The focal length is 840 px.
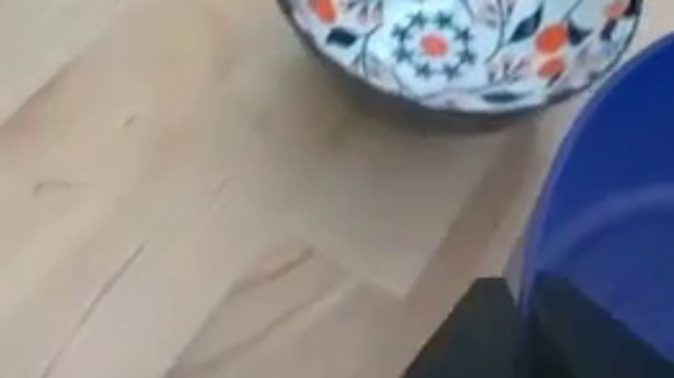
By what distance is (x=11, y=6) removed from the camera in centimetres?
30.1

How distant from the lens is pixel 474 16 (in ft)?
0.99

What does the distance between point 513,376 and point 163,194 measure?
0.685ft

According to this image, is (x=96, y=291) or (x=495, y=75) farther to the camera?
(x=495, y=75)

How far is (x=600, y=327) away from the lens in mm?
86

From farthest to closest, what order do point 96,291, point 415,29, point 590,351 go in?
point 415,29, point 96,291, point 590,351

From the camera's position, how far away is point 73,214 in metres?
0.27

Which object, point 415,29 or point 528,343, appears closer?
point 528,343

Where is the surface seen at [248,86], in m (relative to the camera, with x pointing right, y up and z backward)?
(-0.029, 0.036, -0.293)

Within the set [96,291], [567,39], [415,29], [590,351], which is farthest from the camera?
[415,29]

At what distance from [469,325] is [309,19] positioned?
0.637ft

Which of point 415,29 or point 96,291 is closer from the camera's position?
point 96,291

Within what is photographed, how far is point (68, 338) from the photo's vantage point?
24.8 centimetres

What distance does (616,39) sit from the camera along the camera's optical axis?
0.25 meters

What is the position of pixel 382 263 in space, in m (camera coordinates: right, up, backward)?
(0.015, -0.024, -0.265)

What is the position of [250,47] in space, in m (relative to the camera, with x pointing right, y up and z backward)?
(-0.029, 0.050, -0.301)

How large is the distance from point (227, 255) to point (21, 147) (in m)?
0.07

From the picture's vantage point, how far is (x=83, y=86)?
0.29m

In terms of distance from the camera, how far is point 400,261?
0.872ft

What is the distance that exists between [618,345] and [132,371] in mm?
188

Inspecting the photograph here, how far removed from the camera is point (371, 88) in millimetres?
234

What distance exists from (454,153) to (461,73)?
0.03 metres
